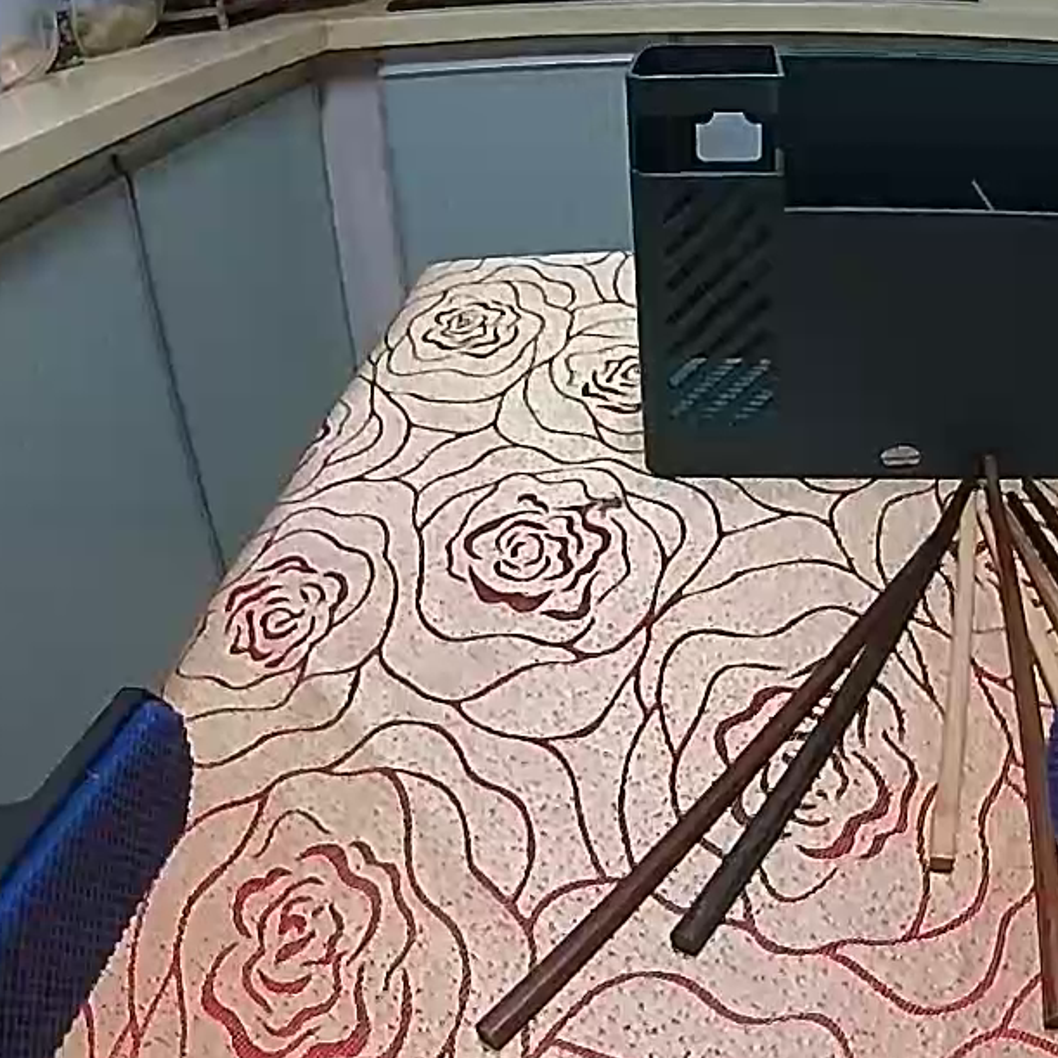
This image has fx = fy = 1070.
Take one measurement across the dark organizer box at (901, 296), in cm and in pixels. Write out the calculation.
Real size: about 16.7 cm
Endpoints: (901, 54), (901, 473)
Size in the image = 473 - 54 = 419 px
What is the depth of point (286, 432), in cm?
122.3
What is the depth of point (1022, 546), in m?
0.370
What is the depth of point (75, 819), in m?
0.081
